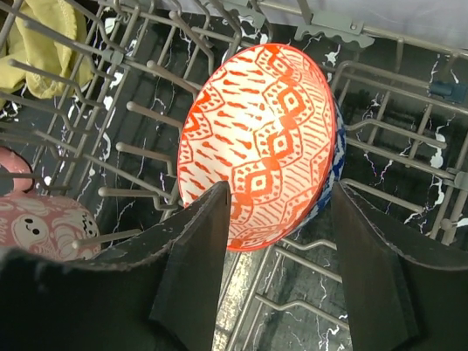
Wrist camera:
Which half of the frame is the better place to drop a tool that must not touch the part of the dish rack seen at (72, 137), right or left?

Right.

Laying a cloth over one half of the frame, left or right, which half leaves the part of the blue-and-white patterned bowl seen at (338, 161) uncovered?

Left.

